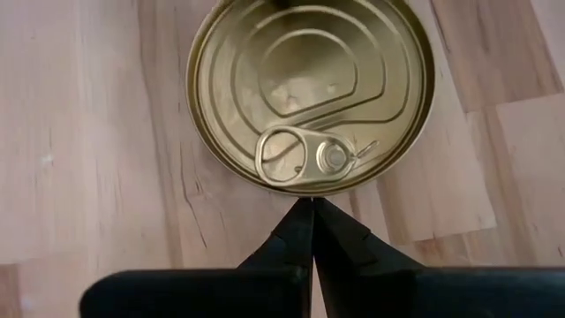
[request] Is the surface at [21, 39] at a shallower depth than the surface at [347, 30]?
[reply] nope
[request] Is the surface at [233, 40] at a shallower depth than the surface at [169, 221]?
[reply] yep
[request] Could you estimate how far the surface at [463, 200] is from the camera? Tell me briefly.
[reply] About 11.8 cm from the camera.
[request] Measure the straight-line distance from the surface at [463, 200] to the surface at [365, 206]. Tell me briefly.
[reply] The distance is about 4.0 cm.
[request] Report the depth value at the surface at [365, 206]. Tell me briefly.
[reply] Roughly 12.1 cm from the viewpoint.
[request] Tell me how far into the scene the surface at [283, 205] sits, measured from the camera. Tell me briefly.
[reply] That's 12.4 cm.
